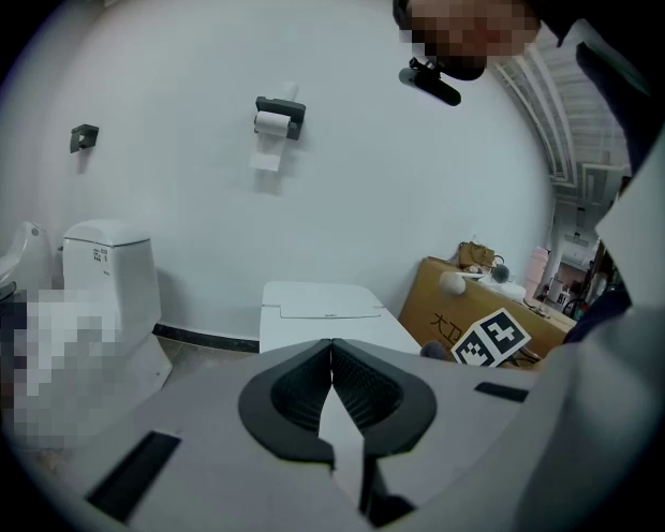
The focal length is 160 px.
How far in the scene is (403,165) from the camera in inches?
24.50

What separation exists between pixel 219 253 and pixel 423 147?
103.1 centimetres

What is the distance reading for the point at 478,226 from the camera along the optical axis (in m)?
0.854

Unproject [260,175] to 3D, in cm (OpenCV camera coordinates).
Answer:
(-26.9, -33.7, 52.5)

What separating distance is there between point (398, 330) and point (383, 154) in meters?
0.677

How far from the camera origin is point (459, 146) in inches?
25.03

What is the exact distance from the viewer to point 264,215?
57.9 centimetres

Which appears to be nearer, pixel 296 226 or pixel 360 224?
pixel 296 226

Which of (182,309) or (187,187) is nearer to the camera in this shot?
(187,187)

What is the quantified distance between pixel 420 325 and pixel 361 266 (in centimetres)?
43.9

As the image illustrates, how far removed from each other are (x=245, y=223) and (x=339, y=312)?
48.0cm

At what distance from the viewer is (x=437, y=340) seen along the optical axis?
0.632 metres

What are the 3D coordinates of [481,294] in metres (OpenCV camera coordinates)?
(0.548, 0.108, 0.473)

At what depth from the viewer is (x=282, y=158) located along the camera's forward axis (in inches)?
20.50

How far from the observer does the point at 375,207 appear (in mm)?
664

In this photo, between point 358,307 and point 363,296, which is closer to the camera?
point 358,307

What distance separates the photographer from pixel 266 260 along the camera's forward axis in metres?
0.639

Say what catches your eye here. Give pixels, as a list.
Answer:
- toilet-roll holder (296, 111)
